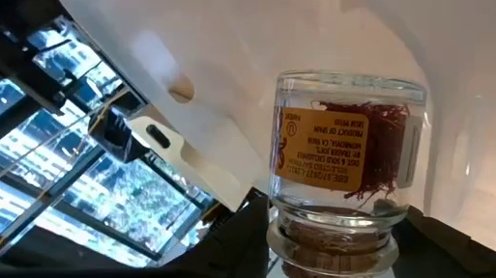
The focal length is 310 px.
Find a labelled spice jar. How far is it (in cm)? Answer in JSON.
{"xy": [348, 115], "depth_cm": 6.9}
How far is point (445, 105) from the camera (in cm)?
15.3
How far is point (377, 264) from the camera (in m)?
0.08
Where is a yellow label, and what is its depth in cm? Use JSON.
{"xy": [322, 139], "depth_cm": 7.1}
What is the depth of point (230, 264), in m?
0.06
